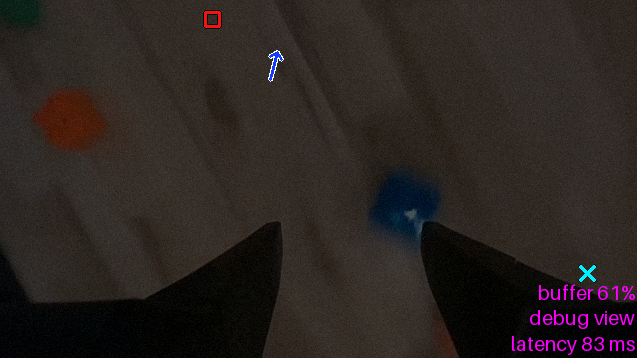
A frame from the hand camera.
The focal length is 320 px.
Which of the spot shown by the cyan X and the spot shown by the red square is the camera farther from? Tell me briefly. Looks like the spot shown by the red square.
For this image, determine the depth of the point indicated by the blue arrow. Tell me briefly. 20.3 cm.
